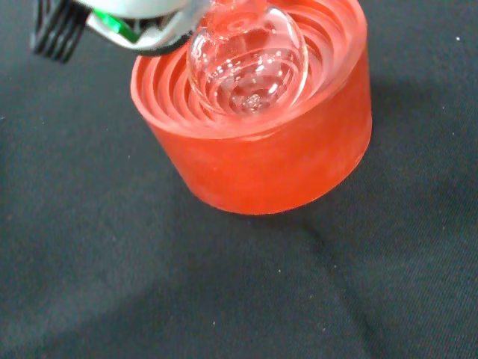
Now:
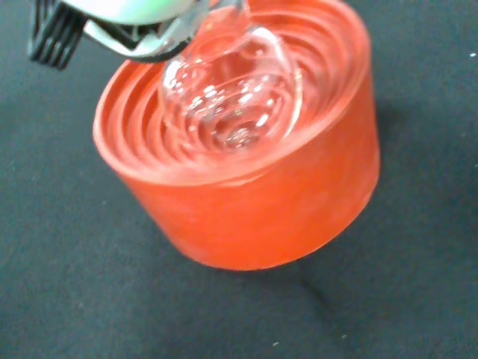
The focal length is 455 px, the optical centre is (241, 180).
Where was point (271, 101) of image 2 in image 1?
[282, 72]
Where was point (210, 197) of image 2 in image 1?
[233, 149]
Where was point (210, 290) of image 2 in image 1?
[224, 230]
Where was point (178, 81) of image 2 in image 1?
[203, 52]
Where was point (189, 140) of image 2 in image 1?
[210, 103]
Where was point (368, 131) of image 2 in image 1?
[364, 101]
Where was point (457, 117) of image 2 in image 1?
[440, 93]
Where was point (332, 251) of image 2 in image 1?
[328, 201]
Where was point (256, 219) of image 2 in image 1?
[268, 170]
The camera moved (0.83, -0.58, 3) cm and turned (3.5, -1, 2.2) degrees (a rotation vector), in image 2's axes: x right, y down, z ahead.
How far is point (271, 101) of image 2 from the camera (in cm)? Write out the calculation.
Match in image 1: (282, 72)
Lens distortion: small
Corrected for the turn = (282, 72) rotated by (-3.5, 1, -2.2) degrees = (286, 99)
Disparity in x = 286 − 271 = 15 px
Pixels from centre = 286 − 241 = 45 px
Depth = (focal length × move right − pixels from centre × move ahead) / disparity = (455 × 0.83 − 45 × 3) / 15 = (377.65 − 135) / 15 = 242.65 / 15 = 16.2 cm
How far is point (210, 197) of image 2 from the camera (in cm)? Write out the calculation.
Match in image 1: (233, 149)
Lens distortion: small
Corrected for the turn = (233, 149) rotated by (-3.5, 1, -2.2) degrees = (240, 177)
Disparity in x = 240 − 210 = 30 px
Pixels from centre = 240 − 241 = -1 px
Depth = (focal length × move right − pixels from centre × move ahead) / disparity = (455 × 0.83 − (-1) × 3) / 30 = (377.65 − (-3)) / 30 = 380.65 / 30 = 12.7 cm
